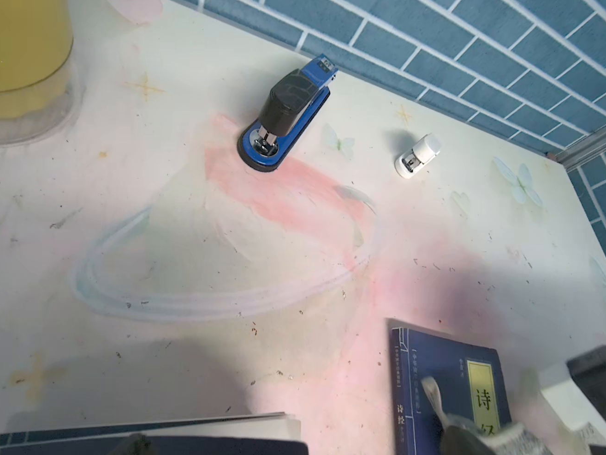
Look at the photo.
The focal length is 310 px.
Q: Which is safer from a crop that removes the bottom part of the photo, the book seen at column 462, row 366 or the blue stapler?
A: The blue stapler
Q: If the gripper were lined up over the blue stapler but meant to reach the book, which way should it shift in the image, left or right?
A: Right
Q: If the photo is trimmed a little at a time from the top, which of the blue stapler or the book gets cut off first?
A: The blue stapler
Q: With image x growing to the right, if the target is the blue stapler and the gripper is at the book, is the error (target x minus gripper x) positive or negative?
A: Negative
